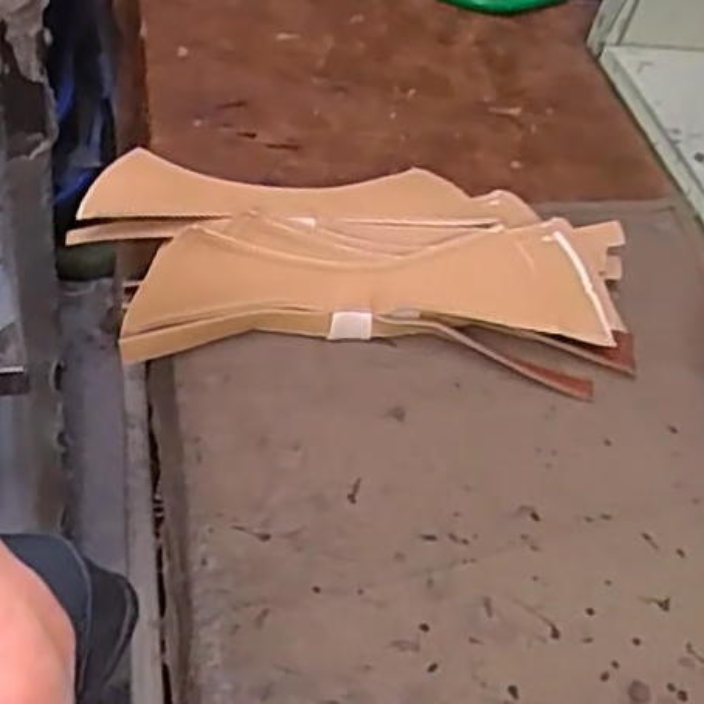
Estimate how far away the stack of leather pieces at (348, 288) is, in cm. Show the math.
Endpoints: (68, 236), (621, 277)
Physical size ≈ 26.0 cm
Size in pixels = √((621 − 68)² + (277 − 236)²) = 555 px
Focal length ≈ 990 px
Depth = focal length × physical size ÷ size in pixels = 990 × 26.0 ÷ 555 = 46.4 cm
